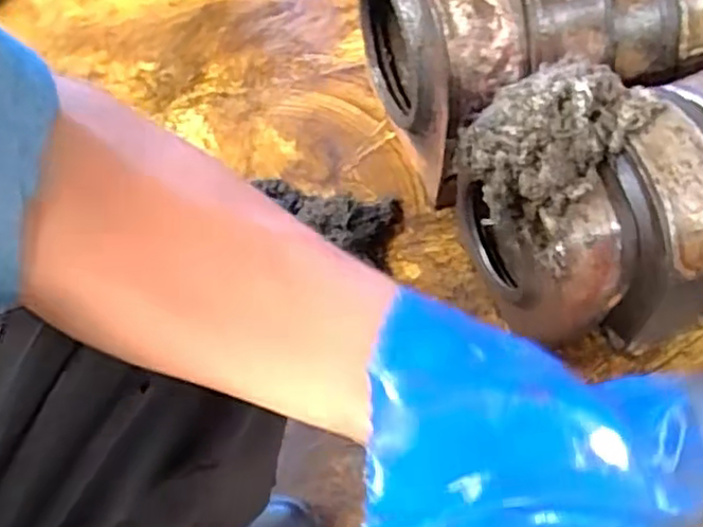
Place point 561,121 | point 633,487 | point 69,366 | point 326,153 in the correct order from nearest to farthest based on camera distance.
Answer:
point 633,487 → point 69,366 → point 561,121 → point 326,153

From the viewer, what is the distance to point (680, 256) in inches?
26.20

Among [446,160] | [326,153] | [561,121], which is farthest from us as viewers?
[326,153]

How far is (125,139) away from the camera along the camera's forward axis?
0.919ft

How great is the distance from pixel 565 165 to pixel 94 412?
46.4 centimetres

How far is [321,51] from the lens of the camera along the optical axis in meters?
1.147

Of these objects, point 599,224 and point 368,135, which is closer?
point 599,224

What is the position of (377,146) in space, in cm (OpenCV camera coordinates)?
(3.9, -17.0, 101.5)

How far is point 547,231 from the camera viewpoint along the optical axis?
0.658 m

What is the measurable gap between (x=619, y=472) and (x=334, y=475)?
566 millimetres

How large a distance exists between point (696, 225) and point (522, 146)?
19.3cm

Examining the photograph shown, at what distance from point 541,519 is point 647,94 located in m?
0.567

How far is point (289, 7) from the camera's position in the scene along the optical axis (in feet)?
3.899

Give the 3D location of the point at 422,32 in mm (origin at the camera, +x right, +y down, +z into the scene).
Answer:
(79, -253, 760)

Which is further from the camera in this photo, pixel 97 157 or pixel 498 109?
pixel 498 109

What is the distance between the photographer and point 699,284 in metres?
0.691

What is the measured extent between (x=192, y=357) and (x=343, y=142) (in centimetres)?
76.4

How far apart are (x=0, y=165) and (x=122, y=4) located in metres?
1.072

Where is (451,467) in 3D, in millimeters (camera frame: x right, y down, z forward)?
(34, 68, 238)

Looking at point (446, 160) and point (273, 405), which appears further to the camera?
point (446, 160)

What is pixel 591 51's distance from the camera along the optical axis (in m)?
0.773

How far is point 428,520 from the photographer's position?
0.238 m

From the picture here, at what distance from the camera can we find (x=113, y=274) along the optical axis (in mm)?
272
